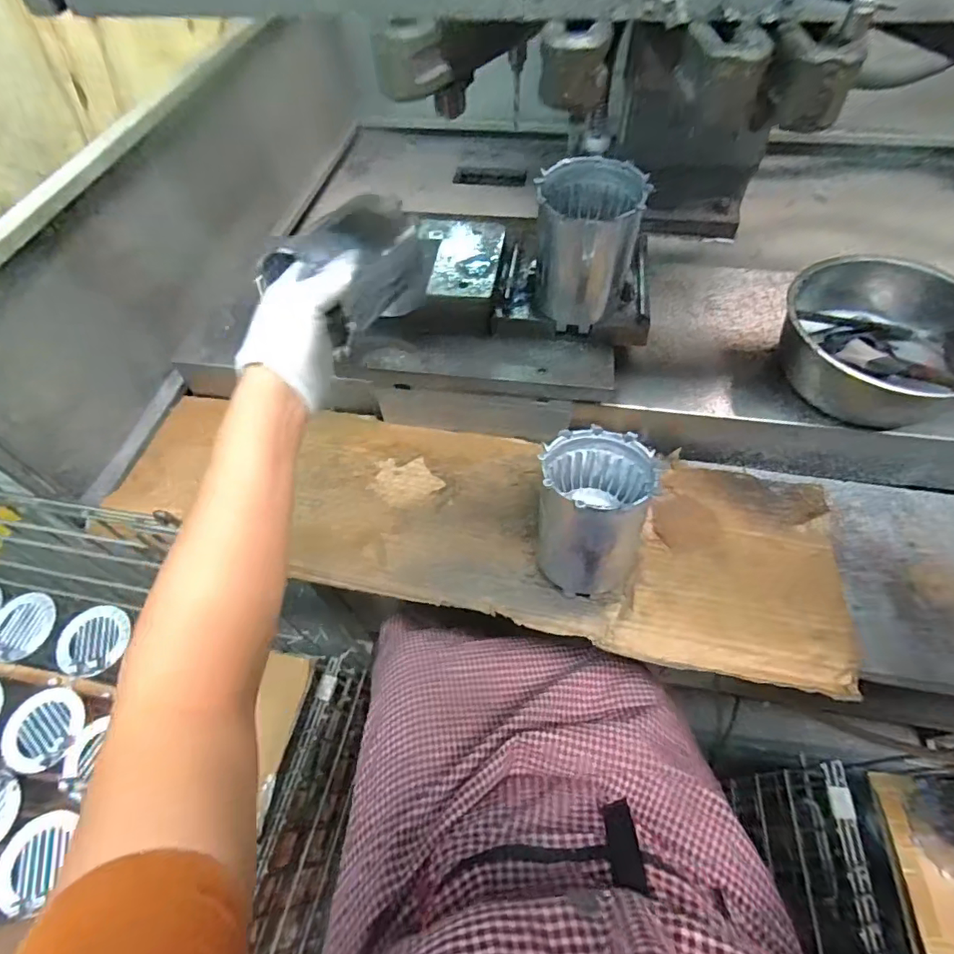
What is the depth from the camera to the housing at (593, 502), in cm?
46.4
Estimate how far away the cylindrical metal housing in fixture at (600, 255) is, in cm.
49.7
